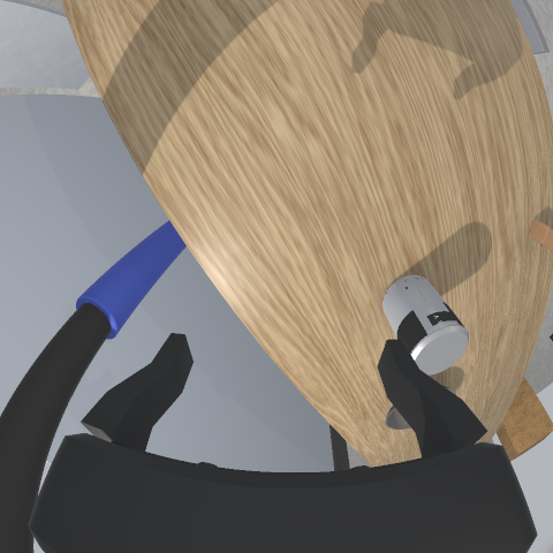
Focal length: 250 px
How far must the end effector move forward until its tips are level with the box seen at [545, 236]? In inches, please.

6.1

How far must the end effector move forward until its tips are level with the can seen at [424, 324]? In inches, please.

3.9

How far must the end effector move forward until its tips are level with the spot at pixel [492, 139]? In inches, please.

7.3

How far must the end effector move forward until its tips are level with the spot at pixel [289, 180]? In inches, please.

7.3

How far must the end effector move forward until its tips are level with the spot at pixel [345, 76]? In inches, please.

7.3

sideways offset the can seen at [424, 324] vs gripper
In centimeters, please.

right: 13.6

